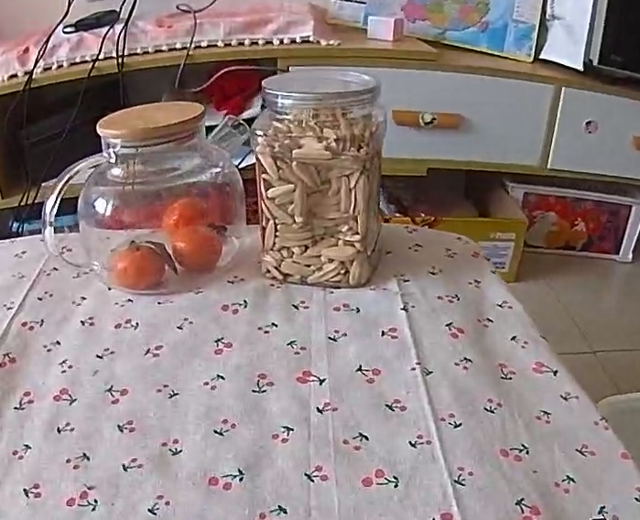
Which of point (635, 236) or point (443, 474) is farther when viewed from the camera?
point (635, 236)

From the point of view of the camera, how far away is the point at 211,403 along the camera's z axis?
324 mm

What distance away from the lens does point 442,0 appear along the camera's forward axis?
104.2 centimetres

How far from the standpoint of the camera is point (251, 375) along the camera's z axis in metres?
0.34

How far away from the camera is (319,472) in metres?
0.28

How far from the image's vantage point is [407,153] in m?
1.00

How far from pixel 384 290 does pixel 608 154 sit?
820 millimetres

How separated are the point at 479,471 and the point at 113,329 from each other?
0.27 m

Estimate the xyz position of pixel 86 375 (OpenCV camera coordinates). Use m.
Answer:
(-0.155, 0.070, 0.345)

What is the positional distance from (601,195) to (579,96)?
250 millimetres

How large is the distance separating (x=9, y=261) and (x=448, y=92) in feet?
2.46

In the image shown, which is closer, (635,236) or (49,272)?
(49,272)

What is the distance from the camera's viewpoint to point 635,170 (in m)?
1.03

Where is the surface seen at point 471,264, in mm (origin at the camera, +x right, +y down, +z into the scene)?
(129, 1, 474)

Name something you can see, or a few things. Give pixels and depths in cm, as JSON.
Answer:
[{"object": "table", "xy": [285, 435], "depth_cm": 30.2}]

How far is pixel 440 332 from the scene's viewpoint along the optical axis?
38.1 cm

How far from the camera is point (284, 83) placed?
0.39 meters

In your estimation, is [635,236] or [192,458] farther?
[635,236]
